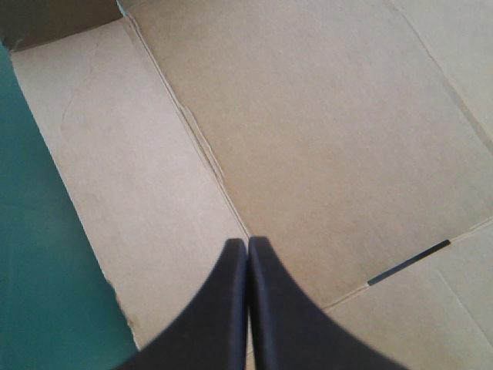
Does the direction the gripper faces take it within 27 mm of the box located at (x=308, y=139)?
no
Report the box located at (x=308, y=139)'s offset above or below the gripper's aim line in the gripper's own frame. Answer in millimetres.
down: 24
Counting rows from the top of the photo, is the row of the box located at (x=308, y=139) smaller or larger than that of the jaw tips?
smaller
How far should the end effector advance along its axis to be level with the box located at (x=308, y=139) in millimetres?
220
